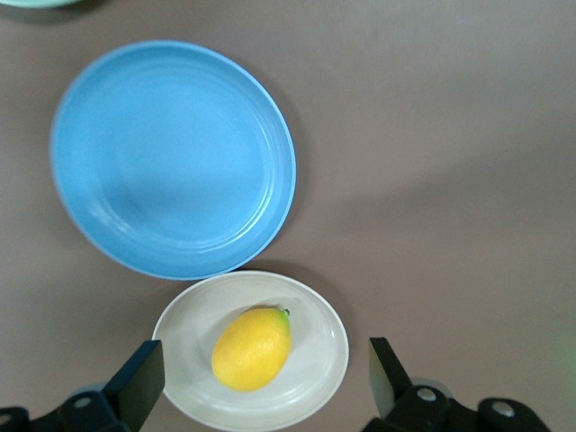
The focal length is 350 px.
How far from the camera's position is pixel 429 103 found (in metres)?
0.295

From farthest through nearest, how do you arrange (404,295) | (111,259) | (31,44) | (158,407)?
(158,407) → (404,295) → (111,259) → (31,44)

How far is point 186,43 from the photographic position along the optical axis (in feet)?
0.839

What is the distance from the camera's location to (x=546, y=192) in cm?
32.5

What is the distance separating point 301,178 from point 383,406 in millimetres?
215

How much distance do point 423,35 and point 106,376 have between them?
44.9cm

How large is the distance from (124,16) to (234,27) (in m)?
0.084

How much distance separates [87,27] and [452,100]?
0.985ft

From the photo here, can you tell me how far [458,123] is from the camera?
11.87 inches

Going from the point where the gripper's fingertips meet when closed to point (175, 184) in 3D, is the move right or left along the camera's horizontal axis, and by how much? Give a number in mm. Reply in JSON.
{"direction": "left", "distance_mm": 88}

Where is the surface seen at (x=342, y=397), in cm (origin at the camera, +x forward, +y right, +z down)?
(38.6, 5.8, 20.1)

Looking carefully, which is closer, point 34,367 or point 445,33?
point 445,33

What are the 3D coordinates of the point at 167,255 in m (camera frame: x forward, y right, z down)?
(0.315, -0.111, 0.034)

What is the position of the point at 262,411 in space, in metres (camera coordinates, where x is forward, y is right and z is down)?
(0.373, -0.030, 0.209)

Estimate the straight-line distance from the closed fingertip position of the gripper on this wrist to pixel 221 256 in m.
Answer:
0.160

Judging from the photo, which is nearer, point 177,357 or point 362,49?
point 362,49

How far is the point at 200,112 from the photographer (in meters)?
0.281

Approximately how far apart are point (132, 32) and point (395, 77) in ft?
0.700

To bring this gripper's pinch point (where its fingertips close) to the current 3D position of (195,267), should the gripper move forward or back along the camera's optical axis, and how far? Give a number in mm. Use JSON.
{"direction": "forward", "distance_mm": 149}

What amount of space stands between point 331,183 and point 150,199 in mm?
160

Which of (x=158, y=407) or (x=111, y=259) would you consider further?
(x=158, y=407)

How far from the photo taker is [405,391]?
111 mm

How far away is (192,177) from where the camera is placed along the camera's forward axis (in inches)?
11.79

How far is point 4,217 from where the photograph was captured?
0.311 metres

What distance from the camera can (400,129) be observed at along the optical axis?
301 millimetres

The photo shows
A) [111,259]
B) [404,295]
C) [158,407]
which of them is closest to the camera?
[111,259]

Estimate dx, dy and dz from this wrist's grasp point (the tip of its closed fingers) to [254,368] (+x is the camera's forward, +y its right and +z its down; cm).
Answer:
(13.1, -2.0, 6.9)
